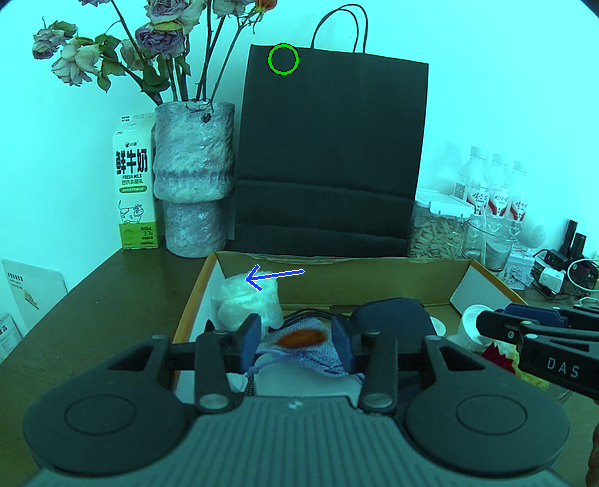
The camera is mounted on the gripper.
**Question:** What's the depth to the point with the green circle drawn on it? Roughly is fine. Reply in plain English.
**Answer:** Somewhere near 321 millimetres.

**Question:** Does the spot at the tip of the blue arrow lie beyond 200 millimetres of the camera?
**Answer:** Yes.

